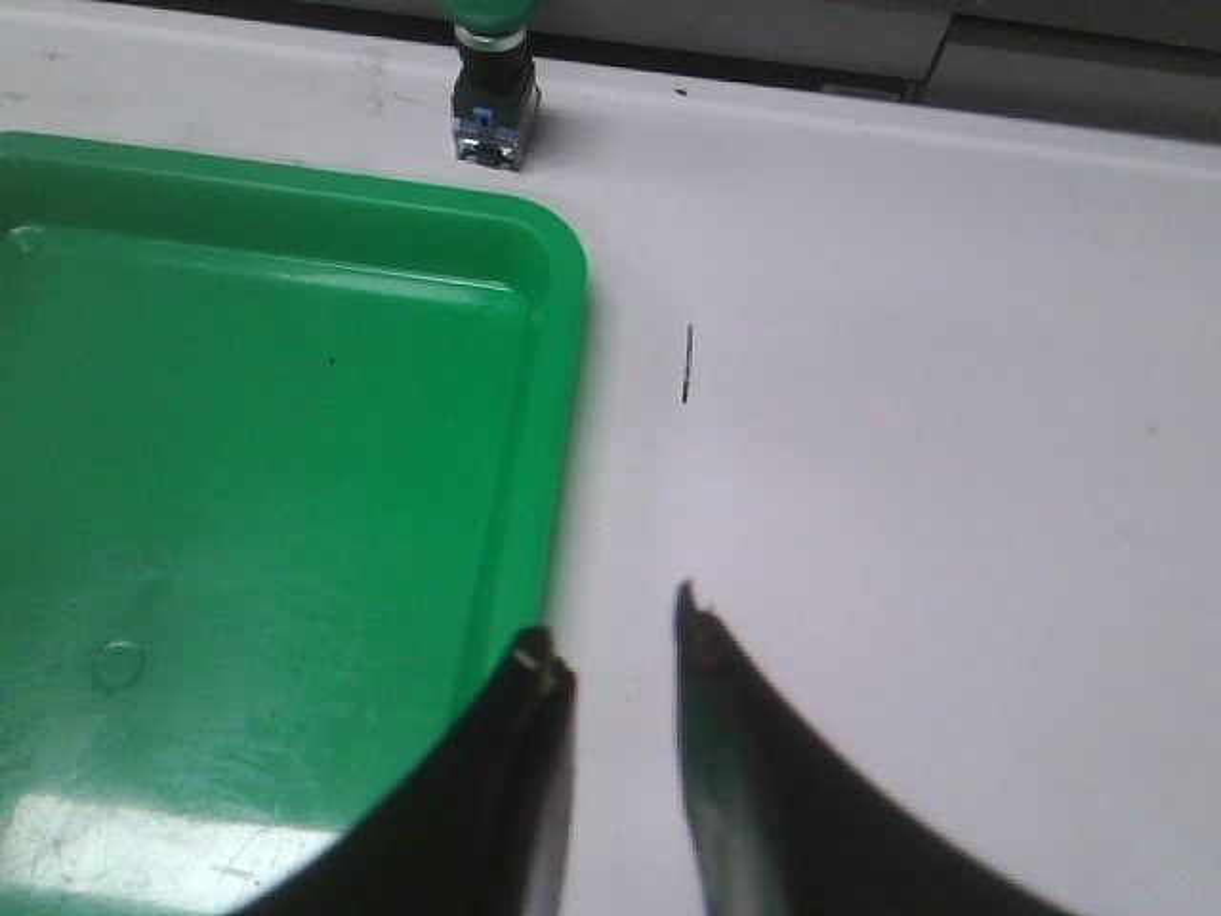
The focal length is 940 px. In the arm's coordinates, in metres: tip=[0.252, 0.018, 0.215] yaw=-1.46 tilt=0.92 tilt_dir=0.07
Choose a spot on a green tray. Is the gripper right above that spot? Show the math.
Green tray: pixel (287, 382)
Going straight down, the gripper lands at: (596, 895)
Error right in the image ~ -0.115 m
Error up in the image ~ 0.175 m
Image right, in the arm's axes = (cos(yaw), sin(yaw)) = (cos(-1.46), sin(-1.46)) = (0.111, -0.994)
Image up, in the arm's axes = (-sin(yaw), cos(yaw)) = (0.994, 0.111)
Move = error right * image right + error up * image up = -0.115 * (0.111, -0.994) + 0.175 * (0.994, 0.111) = (0.161, 0.134) m
Target = tip + move = (0.252, 0.018) + (0.161, 0.134) = (0.413, 0.152) m
Distance to move = sqrt(0.161**2 + 0.134**2) = 0.209 m
Lined up (within 0.02 m)? 0.209 >= 0.02, so no
